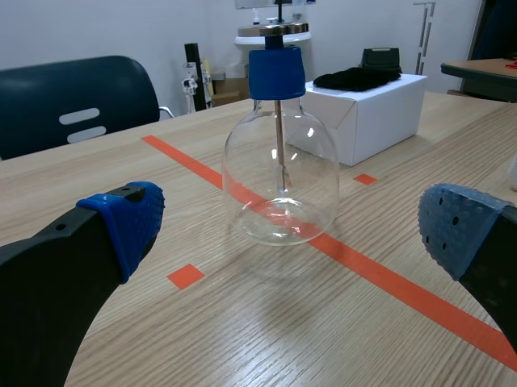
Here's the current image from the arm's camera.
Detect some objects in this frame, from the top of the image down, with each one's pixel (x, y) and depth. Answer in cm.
- black fuzzy cloth: [352, 79], 39.2 cm
- brown cardboard box: [229, 85], 252.4 cm
- brown cardboard box: [220, 99], 240.7 cm
- dark chair: [48, 106], 74.8 cm
- white cardboard box: [363, 124], 35.1 cm
- clear glass bottle: [280, 163], 20.7 cm

